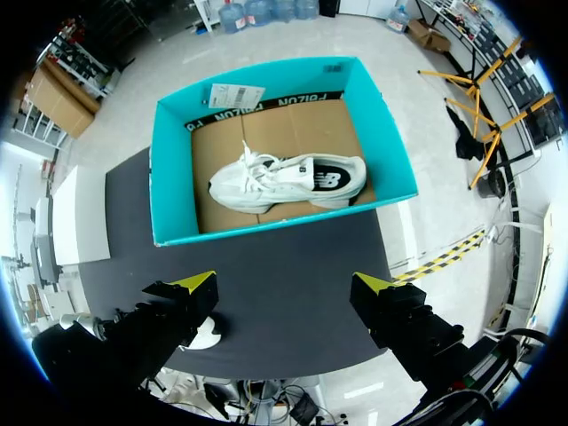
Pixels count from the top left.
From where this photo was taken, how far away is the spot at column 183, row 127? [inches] Roughly 14.5 inches from the viewpoint.
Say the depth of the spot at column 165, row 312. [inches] Roughly 2.2 inches.
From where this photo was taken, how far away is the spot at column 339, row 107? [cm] Its depth is about 39.3 centimetres.
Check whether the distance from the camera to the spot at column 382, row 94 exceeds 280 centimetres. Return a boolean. False
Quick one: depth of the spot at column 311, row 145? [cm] About 38.9 centimetres from the camera.
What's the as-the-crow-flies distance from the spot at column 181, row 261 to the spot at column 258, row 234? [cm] Roughly 20.6 centimetres in a straight line.
